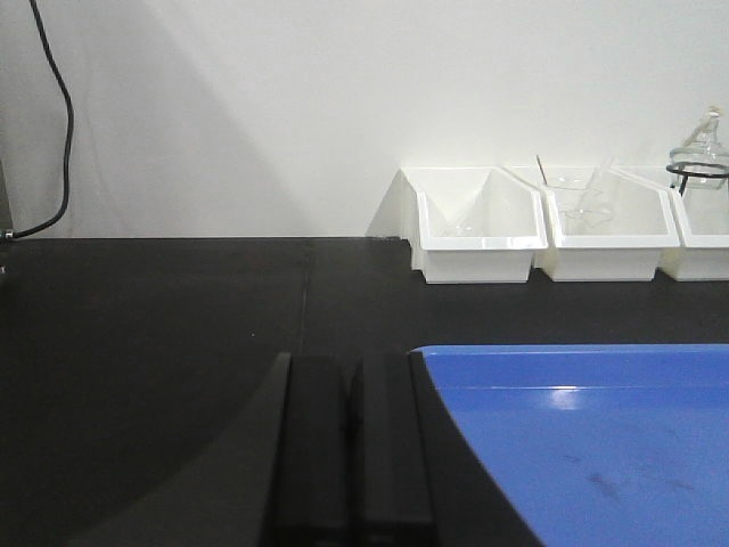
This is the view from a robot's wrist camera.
### I want to know how far the point at (x=27, y=139) is from the camera. (Unit: centimeters) A rough figure will do. Just the number.
79

### distance camera the point at (x=702, y=220)
(Unit: centimeters) A rough figure will do. Just the number.
83

### What depth does the camera see the point at (x=378, y=41) at? (Unit: centimeters) A rough figure will do. Just the number.
80

### Camera-to-point at (x=378, y=112) range? (Unit: centimeters) A rough figure will do. Just the number.
83

### Give me the range from the camera to the point at (x=115, y=92). (Unit: centimeters) A rough figure will do. Just the number.
79

### Determine the distance from the point at (x=279, y=155) to the point at (x=702, y=220). (Unit: centimeters) A rough figure will do. Just the number.
63

